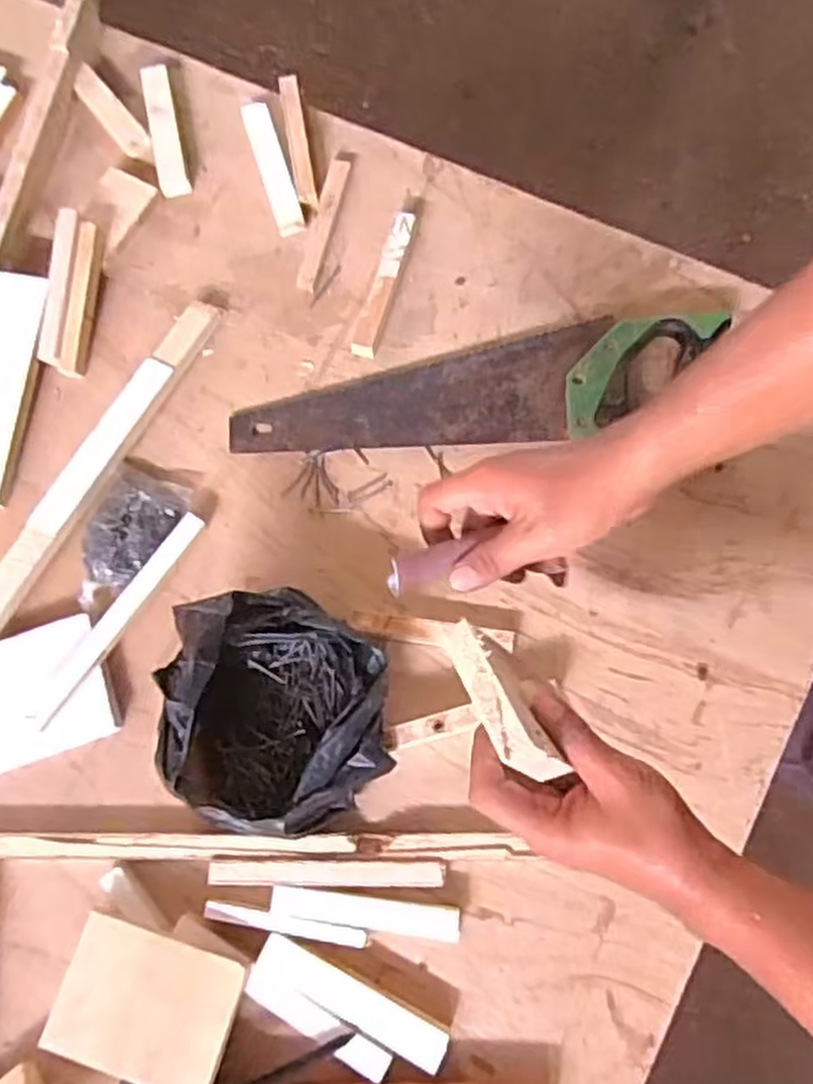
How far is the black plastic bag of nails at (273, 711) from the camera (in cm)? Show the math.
Edge pixels: (278, 588), (278, 834)
Actual size ≈ 18.9 cm
Size in pixels = 834 − 588 = 246 px
Focal length ≈ 800 px
Distance from the camera = focal length × actual size ÷ size in pixels = 800 × 18.9 ÷ 246 = 61.5 cm
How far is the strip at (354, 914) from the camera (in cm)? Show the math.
Edge pixels: (271, 900), (460, 926)
Actual size ≈ 14.6 cm
Size in pixels = √((460 − 271)² + (926 − 900)²) = 191 px
Distance from the camera = focal length × actual size ÷ size in pixels = 800 × 14.6 ÷ 191 = 61.2 cm
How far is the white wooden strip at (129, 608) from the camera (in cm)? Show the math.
Edge pixels: (200, 518), (34, 726)
Actual size ≈ 22.3 cm
Size in pixels = √((200 − 34)² + (726 − 518)²) = 266 px
Distance from the camera = focal length × actual size ÷ size in pixels = 800 × 22.3 ÷ 266 = 67.1 cm
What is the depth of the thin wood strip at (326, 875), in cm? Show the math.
Edge pixels: (207, 873), (445, 875)
Actual size ≈ 18.4 cm
Size in pixels = √((445 − 207)² + (875 − 873)²) = 238 px
Distance from the camera = focal length × actual size ÷ size in pixels = 800 × 18.4 ÷ 238 = 61.8 cm
